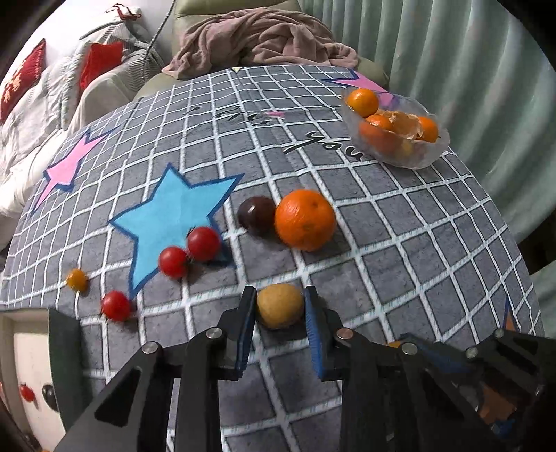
What's the difference between how far the spot at (123, 354) is and how far the spot at (172, 352) is from the camera, in centimetres? Round it. The spot at (123, 354) is 3 cm farther back.
In terms of distance from the camera, by what margin does the spot at (415, 264) exceed the spot at (222, 329), in centimetres? Round it. Roughly 6 cm farther from the camera.
please estimate depth for the spot at (402, 153)
Use centimetres. Round it. 17 cm, roughly.
Checking: how far is the spot at (419, 242) from my camera right now, in centimetres? Round it. I'd say 15 cm.
From where this photo was taken, how far away is the spot at (302, 179), in centimetres? Round it. The spot at (302, 179) sits about 18 cm away.
